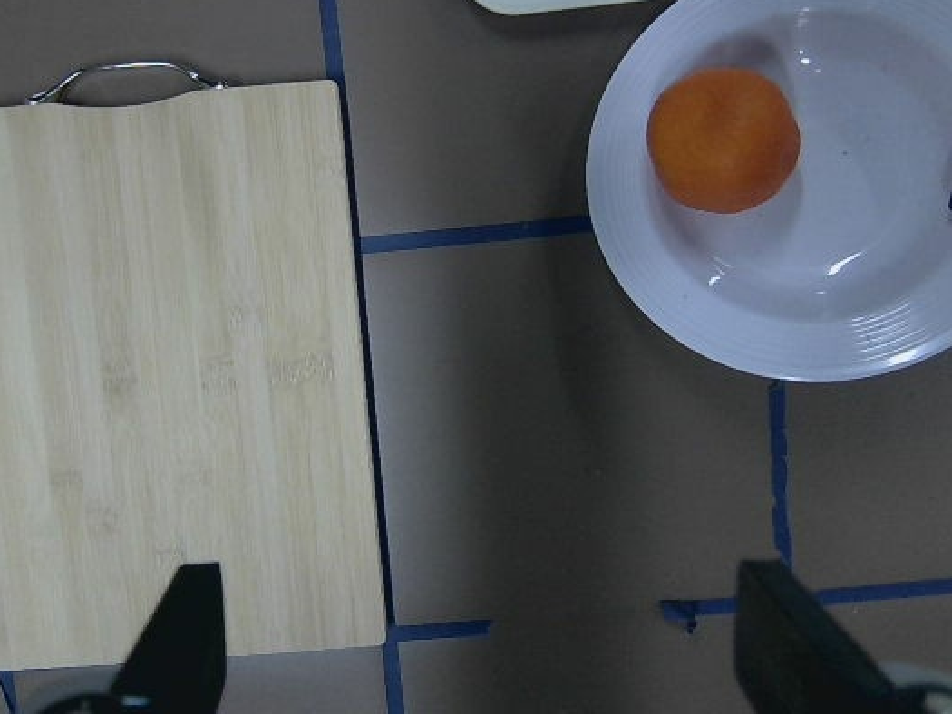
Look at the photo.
With 5.6 in more along my pointing direction, would I still be short of the orange near (722,125)? (Y/N) Answer: Y
How far is the fingertip position from the round plate near (851,278)? Answer: 15.7 in
Alignment to the orange near (722,125), two components please: lateral and vertical. Answer: right: 5.6 in, then up: 4.1 in
